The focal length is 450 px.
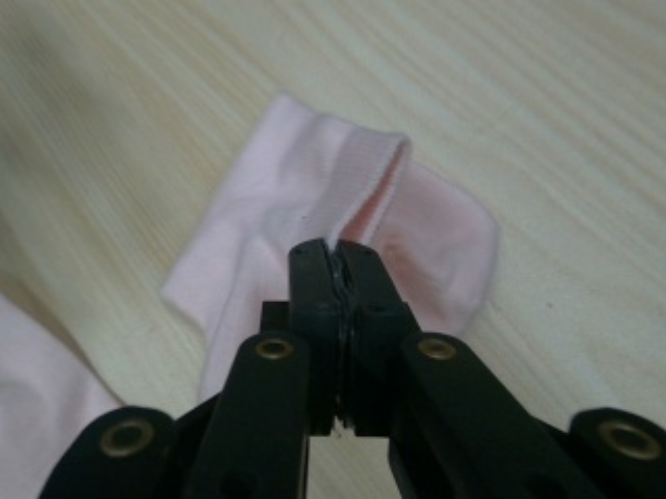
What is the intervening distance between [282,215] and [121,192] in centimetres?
6.6

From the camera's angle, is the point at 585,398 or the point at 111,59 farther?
the point at 111,59

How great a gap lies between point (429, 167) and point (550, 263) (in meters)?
0.052

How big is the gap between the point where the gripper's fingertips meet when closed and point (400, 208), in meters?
0.060

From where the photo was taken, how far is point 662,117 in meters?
0.168

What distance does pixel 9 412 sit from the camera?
152mm

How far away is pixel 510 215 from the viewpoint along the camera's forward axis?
0.162 m

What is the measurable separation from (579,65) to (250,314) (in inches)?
5.87

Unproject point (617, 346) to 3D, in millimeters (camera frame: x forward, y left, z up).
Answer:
(151, -89, -31)

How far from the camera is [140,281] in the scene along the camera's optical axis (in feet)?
0.528

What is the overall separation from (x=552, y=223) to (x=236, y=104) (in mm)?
123

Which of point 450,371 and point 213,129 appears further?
point 213,129

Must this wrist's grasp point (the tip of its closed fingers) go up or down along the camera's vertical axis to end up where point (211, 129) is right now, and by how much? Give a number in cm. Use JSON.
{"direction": "up", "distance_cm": 5.3}

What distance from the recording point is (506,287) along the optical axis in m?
0.157

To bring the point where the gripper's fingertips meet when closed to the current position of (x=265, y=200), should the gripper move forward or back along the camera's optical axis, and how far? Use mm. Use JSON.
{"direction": "forward", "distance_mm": 51}

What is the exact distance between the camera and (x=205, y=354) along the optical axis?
0.154m

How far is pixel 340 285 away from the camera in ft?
0.295

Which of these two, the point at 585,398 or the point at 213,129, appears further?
the point at 213,129

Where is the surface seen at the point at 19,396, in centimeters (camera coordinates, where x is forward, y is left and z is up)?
(15.3, 11.4, -5.3)

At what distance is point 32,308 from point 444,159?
0.535 ft

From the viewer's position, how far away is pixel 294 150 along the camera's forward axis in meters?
0.168

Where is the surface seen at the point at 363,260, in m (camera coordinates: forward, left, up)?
(0.094, -0.006, -0.002)

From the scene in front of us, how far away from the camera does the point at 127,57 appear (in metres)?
0.183

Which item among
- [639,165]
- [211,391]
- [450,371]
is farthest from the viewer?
[639,165]

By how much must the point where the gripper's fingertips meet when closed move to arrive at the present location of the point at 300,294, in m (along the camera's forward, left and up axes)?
(-0.031, 0.004, -0.002)

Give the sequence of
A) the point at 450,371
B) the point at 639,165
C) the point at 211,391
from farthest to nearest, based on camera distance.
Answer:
the point at 639,165
the point at 211,391
the point at 450,371

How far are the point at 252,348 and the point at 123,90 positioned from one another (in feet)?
0.509
